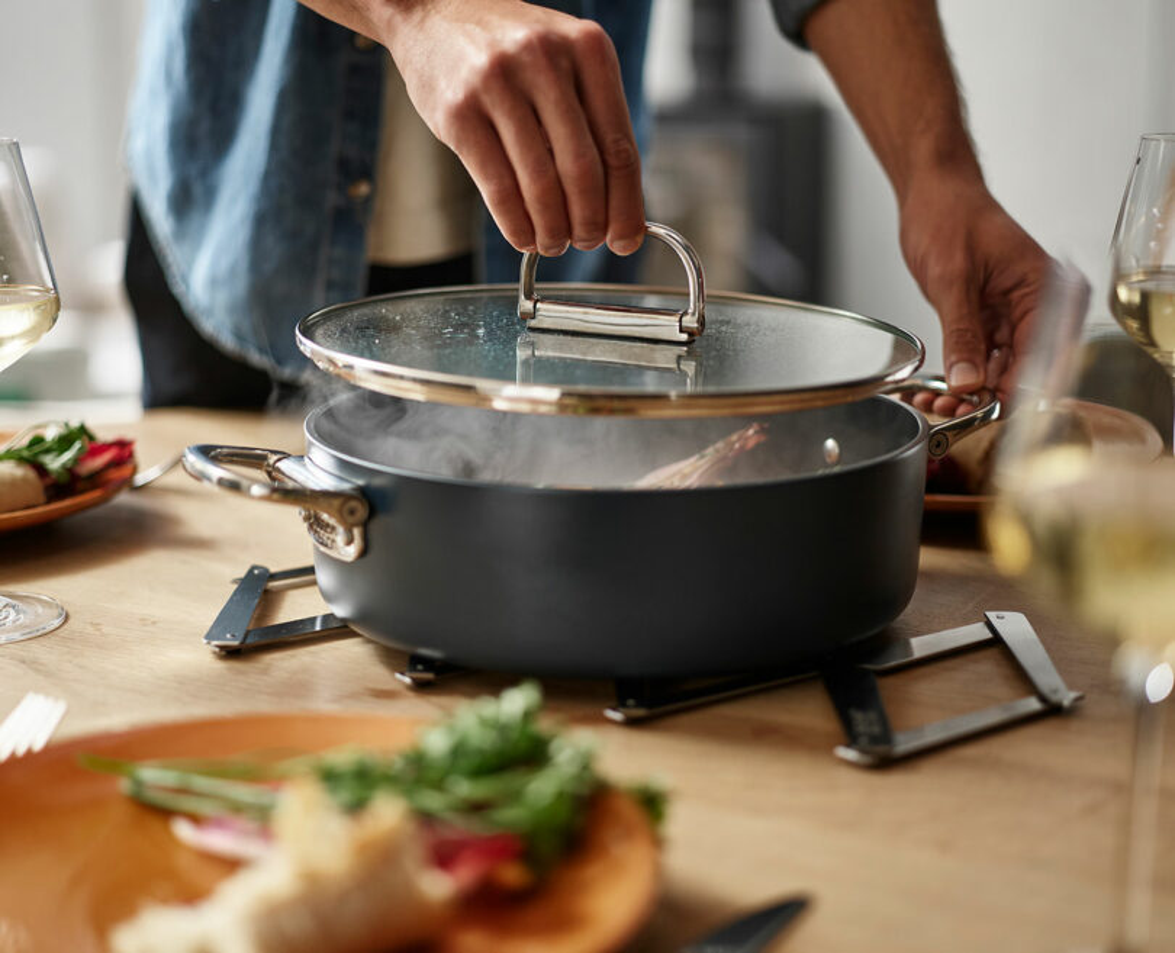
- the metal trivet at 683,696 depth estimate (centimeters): 81.2
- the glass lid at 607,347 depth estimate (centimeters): 90.7
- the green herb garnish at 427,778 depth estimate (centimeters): 64.5
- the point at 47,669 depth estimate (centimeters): 85.2
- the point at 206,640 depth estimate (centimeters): 87.1
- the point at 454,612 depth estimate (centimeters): 80.6
